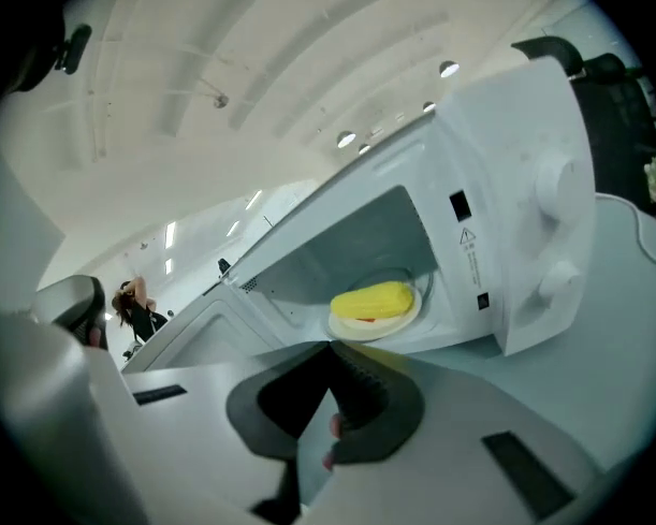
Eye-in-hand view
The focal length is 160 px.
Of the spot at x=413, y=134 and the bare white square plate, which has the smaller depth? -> No bare white square plate in view, so I can't say.
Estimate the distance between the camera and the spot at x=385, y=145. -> Approximately 10cm.
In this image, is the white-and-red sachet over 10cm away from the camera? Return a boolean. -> There isn't a white-and-red sachet in this view.
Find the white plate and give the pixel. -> x=356, y=326
